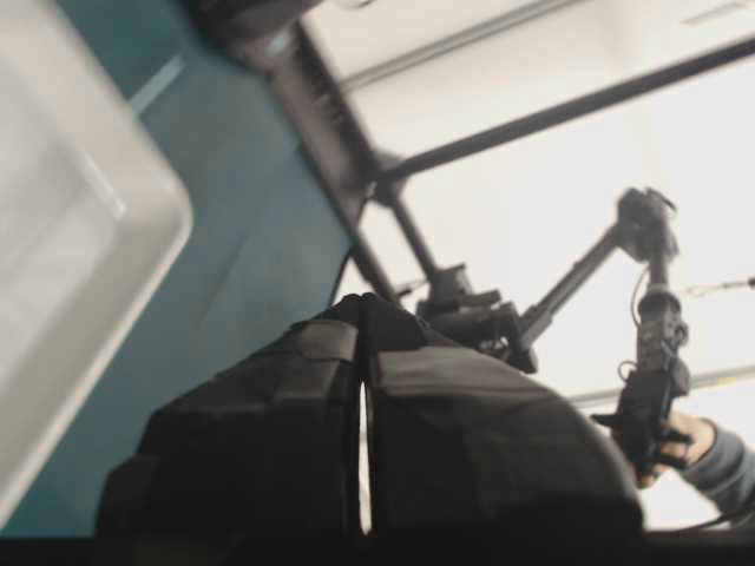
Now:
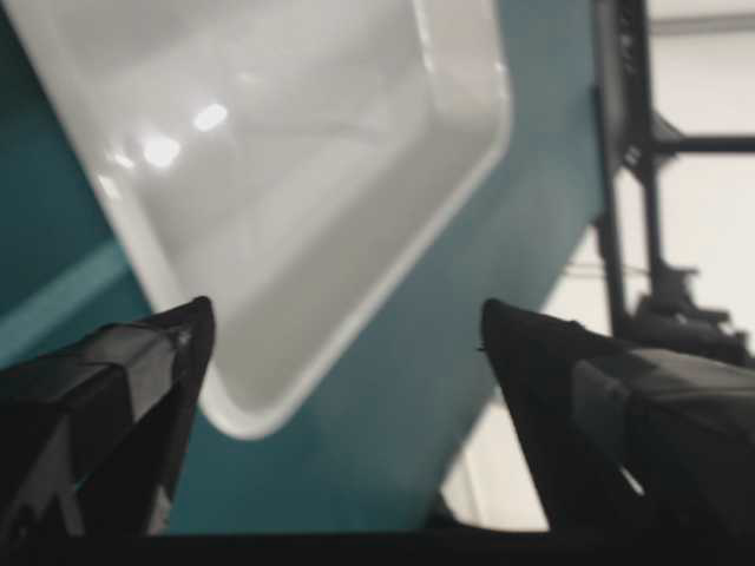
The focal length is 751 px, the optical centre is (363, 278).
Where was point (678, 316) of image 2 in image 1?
[461, 308]
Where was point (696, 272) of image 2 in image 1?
[464, 267]
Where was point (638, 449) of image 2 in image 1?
on the gripper
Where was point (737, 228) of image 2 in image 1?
[507, 215]
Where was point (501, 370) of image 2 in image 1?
on the gripper
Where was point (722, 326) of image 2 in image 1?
[492, 304]
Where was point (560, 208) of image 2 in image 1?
[302, 256]
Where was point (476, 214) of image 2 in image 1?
[207, 288]
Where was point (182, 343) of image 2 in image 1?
on the gripper
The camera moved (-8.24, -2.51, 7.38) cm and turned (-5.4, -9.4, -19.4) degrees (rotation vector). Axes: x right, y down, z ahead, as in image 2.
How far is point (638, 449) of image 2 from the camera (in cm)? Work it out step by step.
In image 1: it moves with the camera, so can't triangulate
Estimated depth ~ 10.1 cm
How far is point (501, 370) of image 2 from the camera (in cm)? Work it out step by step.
In image 1: it moves with the camera, so can't triangulate
Estimated depth ~ 15.6 cm
